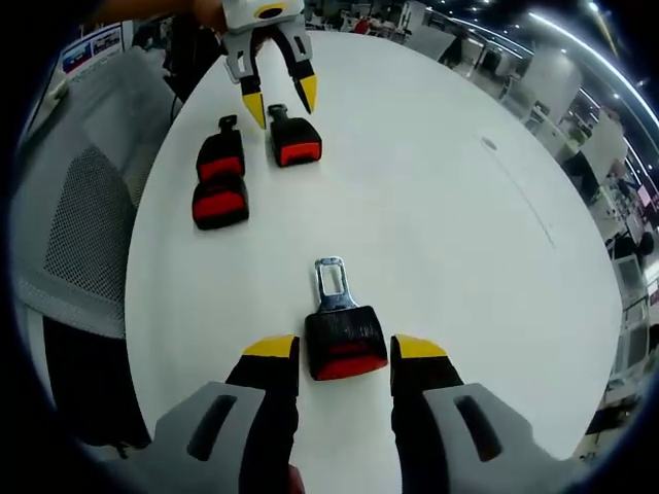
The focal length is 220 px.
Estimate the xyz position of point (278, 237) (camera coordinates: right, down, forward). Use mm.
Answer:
(-51, -8, 190)

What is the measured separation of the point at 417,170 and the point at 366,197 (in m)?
0.10

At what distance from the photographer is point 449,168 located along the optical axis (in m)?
0.29

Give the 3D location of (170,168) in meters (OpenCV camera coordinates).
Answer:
(-0.220, -0.104, 0.216)

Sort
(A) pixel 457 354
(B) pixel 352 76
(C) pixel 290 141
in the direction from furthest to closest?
(B) pixel 352 76, (C) pixel 290 141, (A) pixel 457 354

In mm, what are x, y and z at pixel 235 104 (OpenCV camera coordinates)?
(-181, -257, 304)

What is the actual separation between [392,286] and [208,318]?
156 mm

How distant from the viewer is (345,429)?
0.393 ft

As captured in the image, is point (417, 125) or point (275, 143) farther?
point (417, 125)

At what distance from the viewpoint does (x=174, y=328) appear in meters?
0.14

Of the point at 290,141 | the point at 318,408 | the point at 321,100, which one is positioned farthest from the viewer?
the point at 321,100

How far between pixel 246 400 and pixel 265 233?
154 millimetres

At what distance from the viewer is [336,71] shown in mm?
407

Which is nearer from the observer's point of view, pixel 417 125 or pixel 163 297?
pixel 163 297

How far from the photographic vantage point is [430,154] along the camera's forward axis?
295mm

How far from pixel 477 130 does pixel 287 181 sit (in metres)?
0.46

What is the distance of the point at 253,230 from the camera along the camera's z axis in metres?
0.19

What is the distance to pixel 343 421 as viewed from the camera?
4.84 inches

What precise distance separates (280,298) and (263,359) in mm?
83

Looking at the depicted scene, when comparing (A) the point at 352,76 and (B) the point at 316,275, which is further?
(A) the point at 352,76

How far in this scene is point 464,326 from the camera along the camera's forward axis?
17.1cm

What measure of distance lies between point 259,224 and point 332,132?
0.18 meters

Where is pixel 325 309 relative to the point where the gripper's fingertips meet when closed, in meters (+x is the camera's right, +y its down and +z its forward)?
(-0.011, -0.016, 0.030)

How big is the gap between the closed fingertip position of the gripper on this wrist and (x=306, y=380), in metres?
0.04

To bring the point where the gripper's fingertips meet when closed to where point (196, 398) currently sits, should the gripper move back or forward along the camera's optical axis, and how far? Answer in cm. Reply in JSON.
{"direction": "back", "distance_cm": 7.7}

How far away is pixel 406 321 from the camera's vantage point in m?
0.17

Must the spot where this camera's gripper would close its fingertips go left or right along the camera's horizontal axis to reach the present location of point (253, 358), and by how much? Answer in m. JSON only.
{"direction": "left", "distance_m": 0.040}
